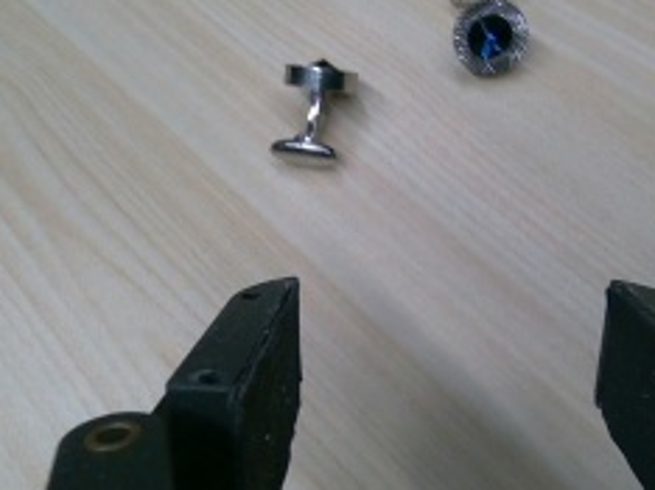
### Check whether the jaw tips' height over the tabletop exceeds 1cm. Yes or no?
yes

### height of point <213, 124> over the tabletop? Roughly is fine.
It's 0cm up.

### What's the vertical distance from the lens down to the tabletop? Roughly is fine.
It's 13cm up.

